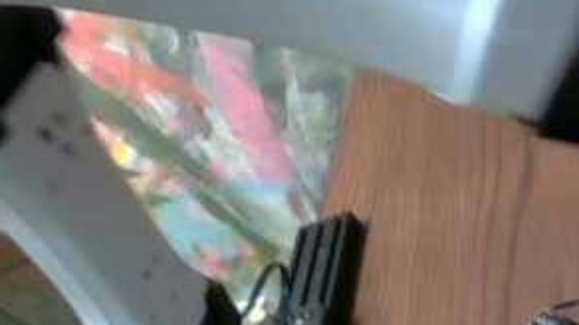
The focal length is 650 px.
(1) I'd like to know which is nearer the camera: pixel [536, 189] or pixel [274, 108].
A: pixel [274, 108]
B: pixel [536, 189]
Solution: B
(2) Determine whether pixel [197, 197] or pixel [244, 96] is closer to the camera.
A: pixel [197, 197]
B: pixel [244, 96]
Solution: B
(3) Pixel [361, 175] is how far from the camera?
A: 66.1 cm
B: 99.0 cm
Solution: A
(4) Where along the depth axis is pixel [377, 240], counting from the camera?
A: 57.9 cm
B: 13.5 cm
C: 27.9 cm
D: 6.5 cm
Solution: A
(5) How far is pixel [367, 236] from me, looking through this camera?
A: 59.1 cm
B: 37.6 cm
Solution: A
